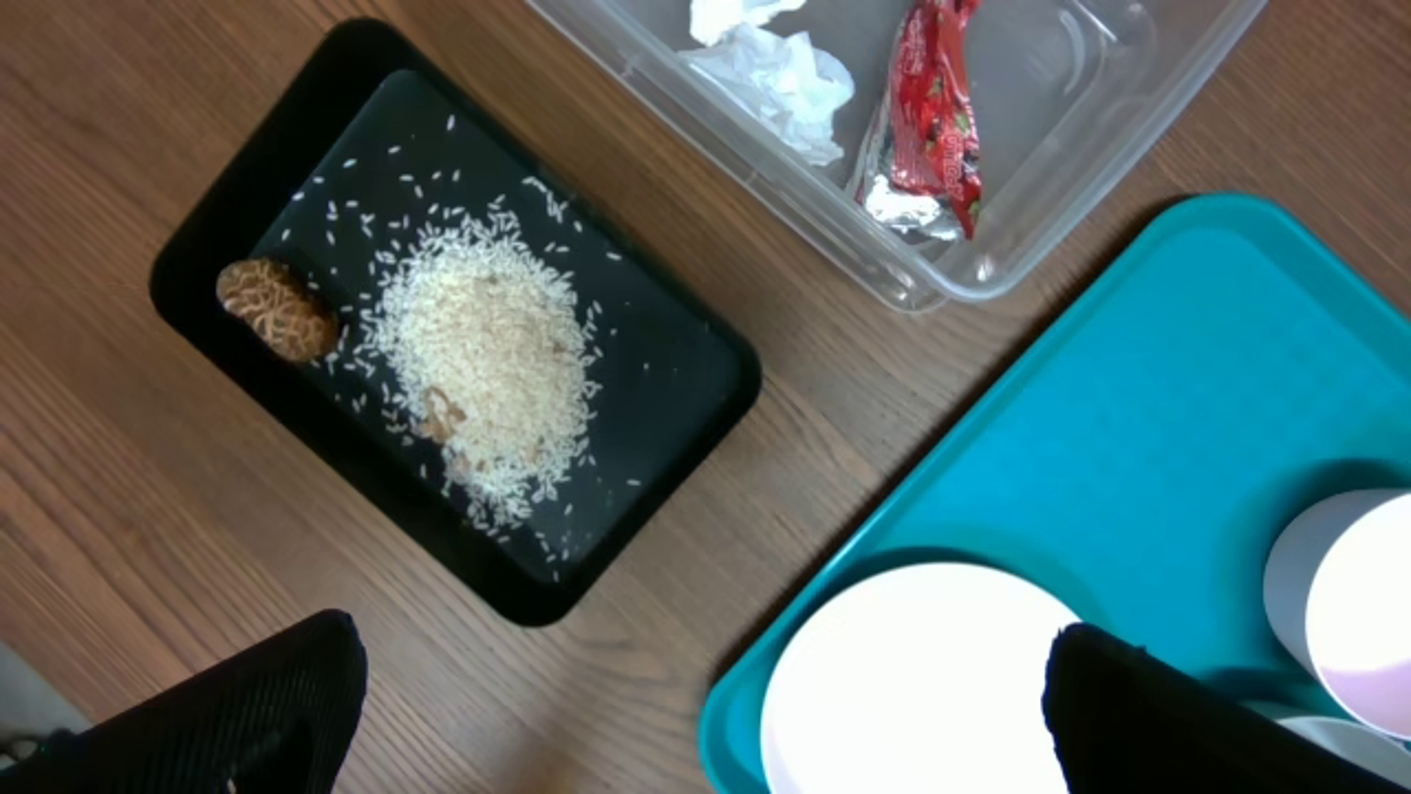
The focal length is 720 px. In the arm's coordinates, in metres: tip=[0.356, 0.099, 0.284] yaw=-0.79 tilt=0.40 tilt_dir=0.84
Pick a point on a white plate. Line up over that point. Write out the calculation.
White plate: pixel (905, 698)
Where the gripper would land: (719, 431)
Error right in the image ≈ 0.102 m
Error up in the image ≈ -0.144 m
Image right, in the arm's axes = (cos(yaw), sin(yaw)) = (cos(-0.79), sin(-0.79)) = (0.704, -0.710)
Image up, in the arm's axes = (-sin(yaw), cos(yaw)) = (0.710, 0.704)
Move = error right × image right + error up × image up = 0.102 × (0.704, -0.710) + (-0.144) × (0.710, 0.704) = (-0.030, -0.174) m
New position = tip + move = (0.356, 0.099) + (-0.030, -0.174) = (0.326, -0.075) m
Distance to move = √((-0.030)² + (-0.174)²) = 0.177 m
Lined up before the move (within 0.02 m)? 0.177 ≥ 0.02, so no
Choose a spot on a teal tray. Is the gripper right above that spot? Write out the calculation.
Teal tray: pixel (1202, 404)
Where the gripper would land: (719, 431)
Error right in the image ≈ 0.251 m
Error up in the image ≈ 0.016 m
Image right, in the arm's axes = (cos(yaw), sin(yaw)) = (cos(-0.79), sin(-0.79)) = (0.704, -0.710)
Image up, in the arm's axes = (-sin(yaw), cos(yaw)) = (0.710, 0.704)
Move = error right × image right + error up × image up = 0.251 × (0.704, -0.710) + 0.016 × (0.710, 0.704) = (0.188, -0.167) m
New position = tip + move = (0.356, 0.099) + (0.188, -0.167) = (0.544, -0.068) m
Distance to move = √(0.188² + (-0.167)²) = 0.251 m
Lined up (within 0.02 m)? 0.251 ≥ 0.02, so no
